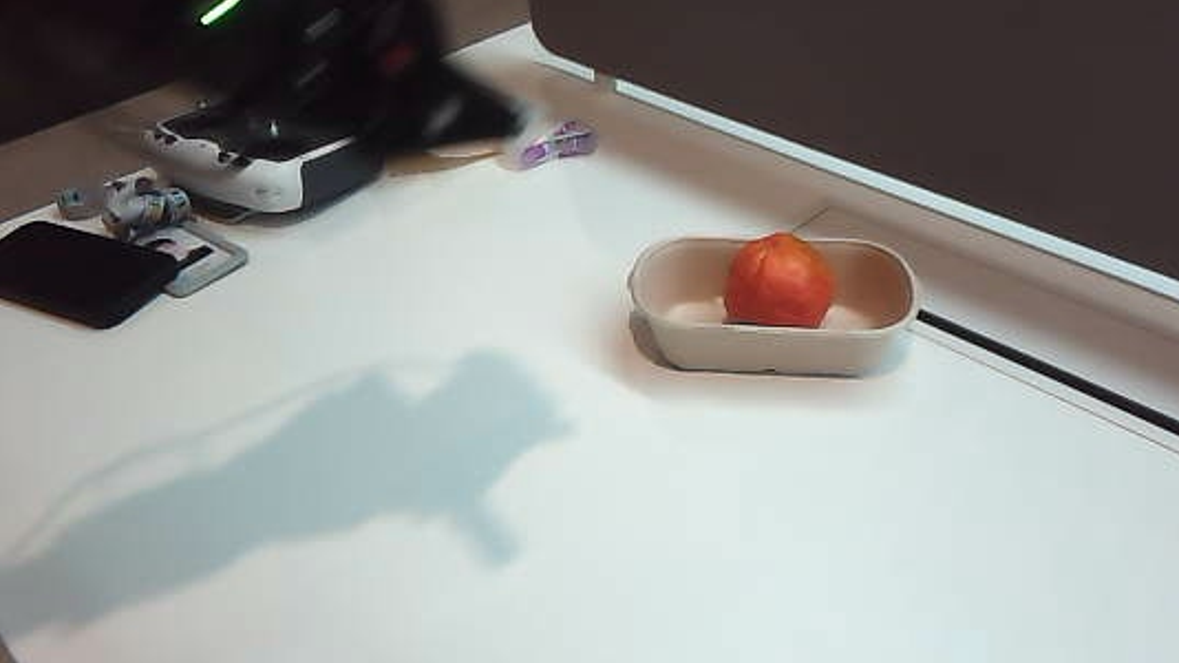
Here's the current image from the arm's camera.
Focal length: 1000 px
Input: To set a cup down right next to the black phone, which side of the image should it go on, right or left?
Output: left
Input: If someone behind the camera can't find the orange at x=778, y=279, should I say check to the left or right of the black phone?
Output: right
